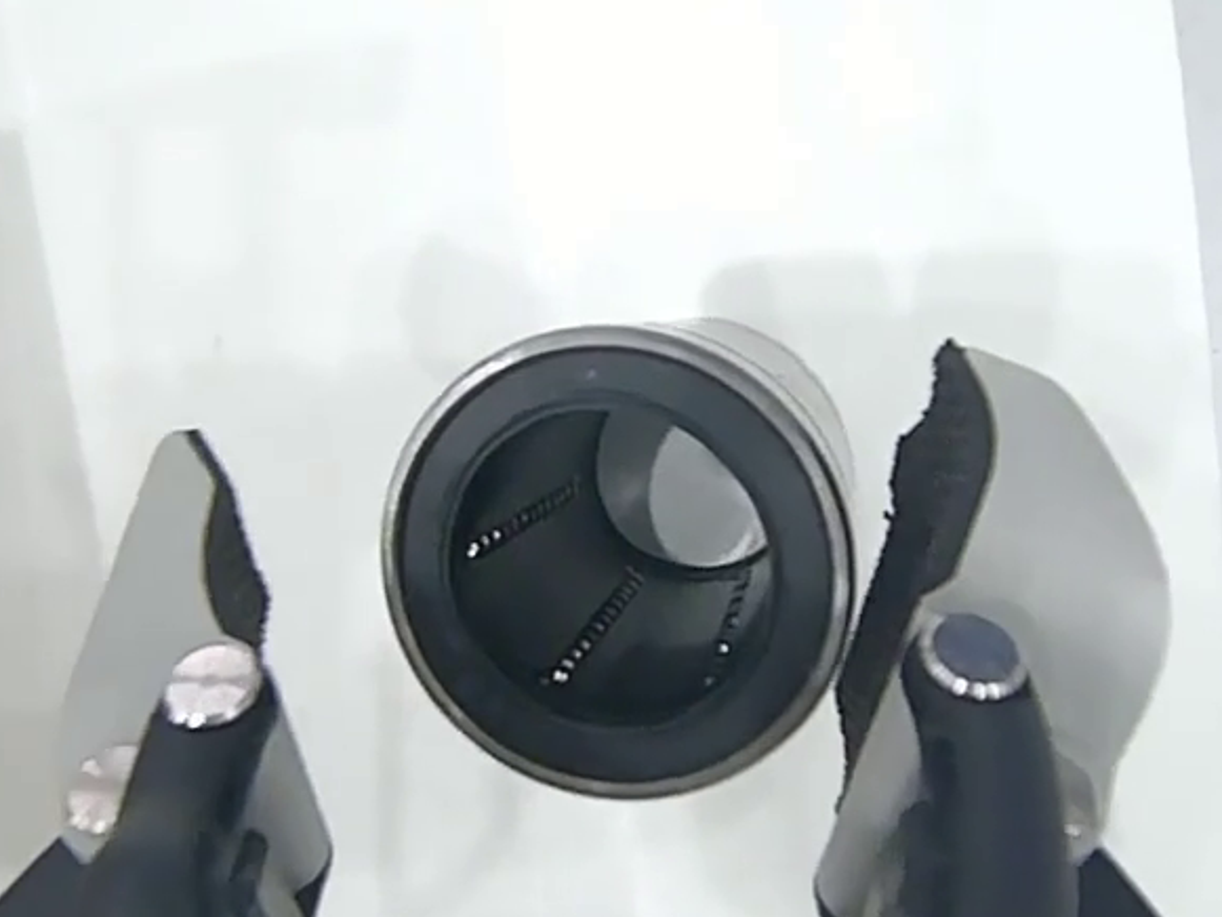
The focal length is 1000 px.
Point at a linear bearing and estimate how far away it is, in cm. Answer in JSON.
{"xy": [617, 564], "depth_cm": 15.4}
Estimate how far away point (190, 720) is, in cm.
8.4
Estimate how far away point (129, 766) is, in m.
0.082
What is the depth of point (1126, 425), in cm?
14.5
